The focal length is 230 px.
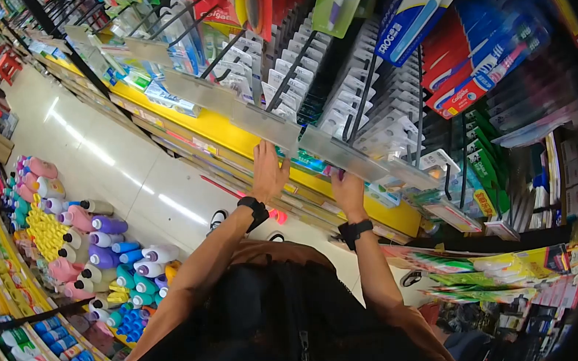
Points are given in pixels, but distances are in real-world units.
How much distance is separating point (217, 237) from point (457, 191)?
0.508 m

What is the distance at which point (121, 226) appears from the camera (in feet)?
3.678

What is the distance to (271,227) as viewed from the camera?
132.0cm

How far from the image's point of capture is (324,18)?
0.651ft

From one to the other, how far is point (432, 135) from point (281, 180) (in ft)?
1.337

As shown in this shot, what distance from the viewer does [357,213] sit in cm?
47.6

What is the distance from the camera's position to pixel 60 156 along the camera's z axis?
1.069 meters

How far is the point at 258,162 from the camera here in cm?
52.3

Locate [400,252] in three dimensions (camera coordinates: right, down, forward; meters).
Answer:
(0.389, 0.251, 0.684)

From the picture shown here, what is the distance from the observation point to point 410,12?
6.52 inches

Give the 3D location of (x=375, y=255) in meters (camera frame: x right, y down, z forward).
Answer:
(0.180, 0.155, 0.425)

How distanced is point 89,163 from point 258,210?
1.470 meters

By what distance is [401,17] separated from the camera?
178mm

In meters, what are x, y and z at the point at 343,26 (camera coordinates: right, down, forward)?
(0.065, -0.167, 0.201)

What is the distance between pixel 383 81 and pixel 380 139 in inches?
5.16

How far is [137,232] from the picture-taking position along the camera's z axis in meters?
1.209
